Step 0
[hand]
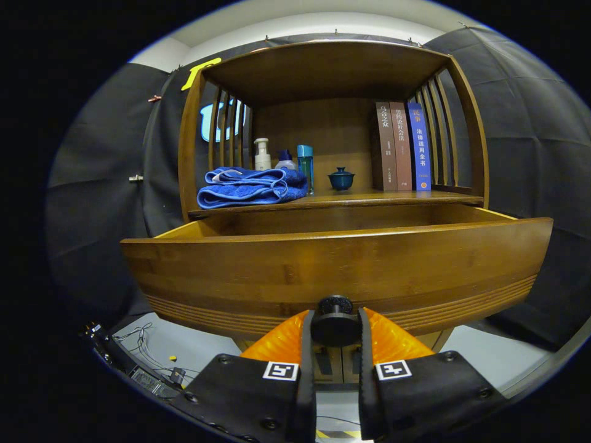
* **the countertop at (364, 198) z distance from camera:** 288mm
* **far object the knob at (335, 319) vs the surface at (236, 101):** the surface at (236, 101)
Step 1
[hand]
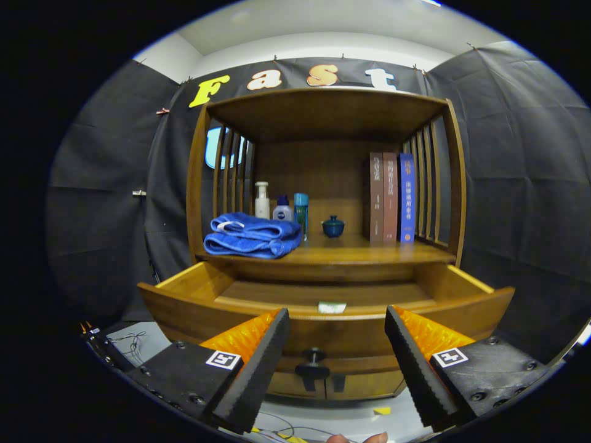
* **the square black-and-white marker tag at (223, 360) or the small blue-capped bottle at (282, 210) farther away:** the small blue-capped bottle
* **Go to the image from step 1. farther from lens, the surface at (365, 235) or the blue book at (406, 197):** the surface at (365, 235)
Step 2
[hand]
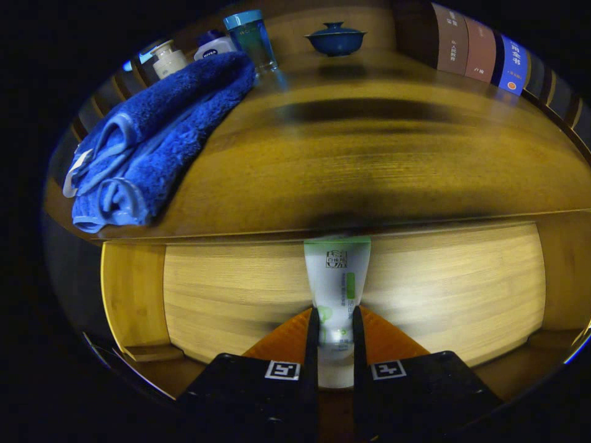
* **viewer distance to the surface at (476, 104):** 79mm
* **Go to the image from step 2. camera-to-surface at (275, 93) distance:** 132mm
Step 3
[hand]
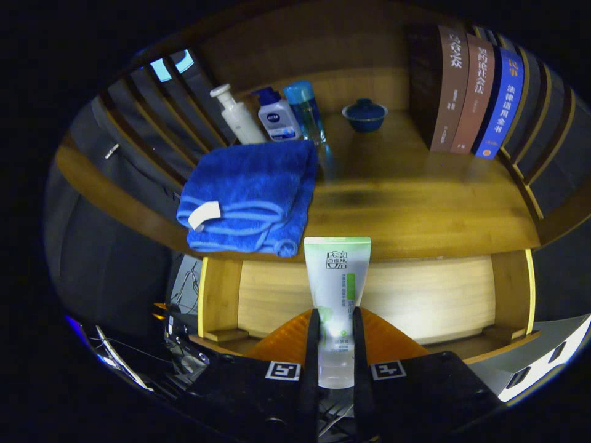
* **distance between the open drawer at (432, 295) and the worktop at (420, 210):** 165mm
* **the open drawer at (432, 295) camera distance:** 241mm
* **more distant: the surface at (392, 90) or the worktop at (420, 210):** the surface at (392, 90)
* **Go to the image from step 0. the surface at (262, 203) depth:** 313mm
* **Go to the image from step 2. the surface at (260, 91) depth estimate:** 142mm
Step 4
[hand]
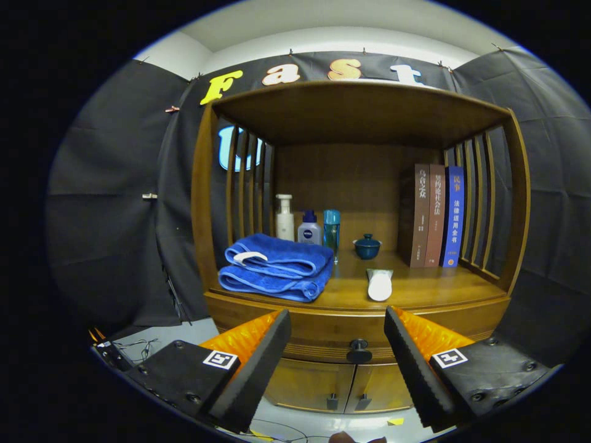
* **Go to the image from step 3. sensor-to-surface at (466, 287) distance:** 220mm
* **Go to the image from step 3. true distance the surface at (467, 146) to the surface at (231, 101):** 373mm
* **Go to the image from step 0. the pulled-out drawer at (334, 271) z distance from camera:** 140mm
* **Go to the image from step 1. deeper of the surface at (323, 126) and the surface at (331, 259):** the surface at (323, 126)
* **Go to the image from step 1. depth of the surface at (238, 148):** 555mm
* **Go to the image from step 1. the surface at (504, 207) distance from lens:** 474mm
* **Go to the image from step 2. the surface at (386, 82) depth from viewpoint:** 107mm
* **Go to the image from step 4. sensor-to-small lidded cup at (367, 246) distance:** 449mm
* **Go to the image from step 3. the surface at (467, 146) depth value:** 203mm
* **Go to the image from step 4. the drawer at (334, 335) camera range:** 245mm
